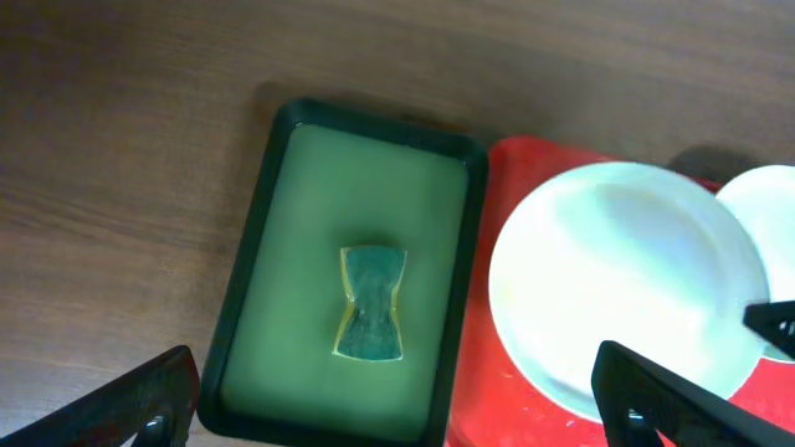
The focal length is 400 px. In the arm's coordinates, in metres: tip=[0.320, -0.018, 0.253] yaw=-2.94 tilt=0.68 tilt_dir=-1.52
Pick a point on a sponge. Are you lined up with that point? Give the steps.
Sponge: pixel (370, 304)
Where the gripper would land if lowered vertically: (362, 328)
Gap right in the picture ~ 0.007 m
Gap up in the picture ~ 0.019 m
Picture right, in the arm's axes = (cos(yaw), sin(yaw)) = (cos(-2.94), sin(-2.94)) = (-0.980, -0.200)
Picture up, in the arm's axes = (-sin(yaw), cos(yaw)) = (0.200, -0.980)
Move = gap right * picture right + gap up * picture up = 0.007 * (-0.980, -0.200) + 0.019 * (0.200, -0.980) = (-0.003, -0.020) m
Goal = tip + move = (0.320, -0.018) + (-0.003, -0.020) = (0.317, -0.038) m
Distance to move = sqrt((-0.003)**2 + (-0.020)**2) = 0.02022 m
Lined up (within 0.02 m)? 0.02022 >= 0.02, so no
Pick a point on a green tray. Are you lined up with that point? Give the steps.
Green tray: pixel (242, 299)
Where the gripper would land if lowered vertically: (362, 328)
Gap right in the picture ~ -0.099 m
Gap up in the picture ~ 0.022 m
Picture right, in the arm's axes = (cos(yaw), sin(yaw)) = (cos(-2.94), sin(-2.94)) = (-0.980, -0.200)
Picture up, in the arm's axes = (-sin(yaw), cos(yaw)) = (0.200, -0.980)
Move = gap right * picture right + gap up * picture up = -0.099 * (-0.980, -0.200) + 0.022 * (0.200, -0.980) = (0.101, -0.002) m
Goal = tip + move = (0.320, -0.018) + (0.101, -0.002) = (0.421, -0.020) m
Distance to move = sqrt(0.101**2 + (-0.002)**2) = 0.101 m
Lined up (within 0.02 m)? 0.101 >= 0.02, so no
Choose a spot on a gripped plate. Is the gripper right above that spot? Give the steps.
Gripped plate: pixel (622, 287)
Where the gripper would land if lowered vertically: (362, 328)
Gap right in the picture ~ 0.182 m
Gap up in the picture ~ 0.032 m
Picture right, in the arm's axes = (cos(yaw), sin(yaw)) = (cos(-2.94), sin(-2.94)) = (-0.980, -0.200)
Picture up, in the arm's axes = (-sin(yaw), cos(yaw)) = (0.200, -0.980)
Move = gap right * picture right + gap up * picture up = 0.182 * (-0.980, -0.200) + 0.032 * (0.200, -0.980) = (-0.172, -0.068) m
Goal = tip + move = (0.320, -0.018) + (-0.172, -0.068) = (0.148, -0.086) m
Distance to move = sqrt((-0.172)**2 + (-0.068)**2) = 0.185 m
Lined up (within 0.02 m)? 0.185 >= 0.02, so no
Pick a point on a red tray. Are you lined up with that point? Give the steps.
Red tray: pixel (478, 373)
Where the gripper would land if lowered vertically: (362, 328)
Gap right in the picture ~ 0.104 m
Gap up in the picture ~ -0.038 m
Picture right, in the arm's axes = (cos(yaw), sin(yaw)) = (cos(-2.94), sin(-2.94)) = (-0.980, -0.200)
Picture up, in the arm's axes = (-sin(yaw), cos(yaw)) = (0.200, -0.980)
Move = gap right * picture right + gap up * picture up = 0.104 * (-0.980, -0.200) + (-0.038) * (0.200, -0.980) = (-0.110, 0.016) m
Goal = tip + move = (0.320, -0.018) + (-0.110, 0.016) = (0.210, -0.002) m
Distance to move = sqrt((-0.110)**2 + 0.016**2) = 0.111 m
Lined up (within 0.02 m)? 0.111 >= 0.02, so no
